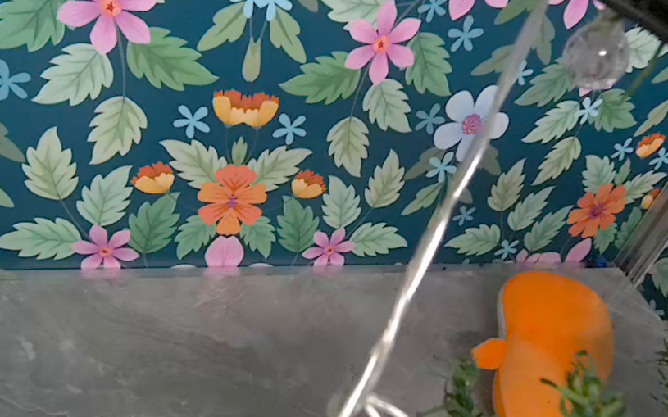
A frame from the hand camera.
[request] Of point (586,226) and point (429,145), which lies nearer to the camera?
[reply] Point (429,145)
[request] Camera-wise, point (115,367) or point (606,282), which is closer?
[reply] Point (115,367)
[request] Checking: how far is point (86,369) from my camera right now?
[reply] 479 millimeters
